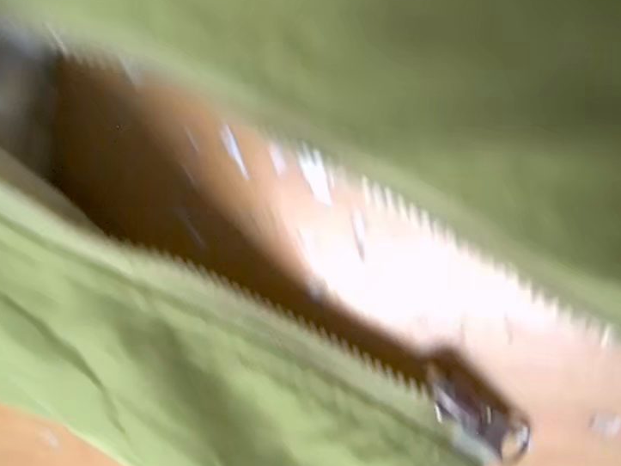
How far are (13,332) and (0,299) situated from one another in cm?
1.1

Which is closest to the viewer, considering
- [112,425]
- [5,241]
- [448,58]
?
[448,58]

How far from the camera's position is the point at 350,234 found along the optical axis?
0.531ft

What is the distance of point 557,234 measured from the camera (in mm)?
139

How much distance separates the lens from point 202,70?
15.6 centimetres

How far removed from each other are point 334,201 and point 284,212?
1.5 cm

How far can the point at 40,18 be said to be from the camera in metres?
0.151

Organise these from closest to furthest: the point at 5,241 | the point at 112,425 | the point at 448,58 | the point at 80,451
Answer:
the point at 448,58 → the point at 5,241 → the point at 112,425 → the point at 80,451

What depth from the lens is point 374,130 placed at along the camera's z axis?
0.149m

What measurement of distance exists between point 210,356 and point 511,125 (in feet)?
0.326

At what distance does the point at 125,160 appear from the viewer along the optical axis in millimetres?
179

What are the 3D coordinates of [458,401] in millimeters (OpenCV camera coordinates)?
(42, 46, 165)

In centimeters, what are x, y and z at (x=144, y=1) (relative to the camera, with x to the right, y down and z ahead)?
(-4.2, -5.4, 14.7)

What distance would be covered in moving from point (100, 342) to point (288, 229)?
0.209ft

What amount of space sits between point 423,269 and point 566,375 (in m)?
0.045

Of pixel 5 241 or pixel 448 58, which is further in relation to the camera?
pixel 5 241

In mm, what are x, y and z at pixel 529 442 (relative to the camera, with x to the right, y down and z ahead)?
(62, 56, 165)

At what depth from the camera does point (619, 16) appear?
4.68 inches

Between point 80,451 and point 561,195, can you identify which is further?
point 80,451

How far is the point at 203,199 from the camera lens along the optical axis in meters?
0.174

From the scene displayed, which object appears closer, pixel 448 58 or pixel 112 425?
pixel 448 58

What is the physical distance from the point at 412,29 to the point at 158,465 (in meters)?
0.142

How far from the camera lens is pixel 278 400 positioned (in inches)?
6.70
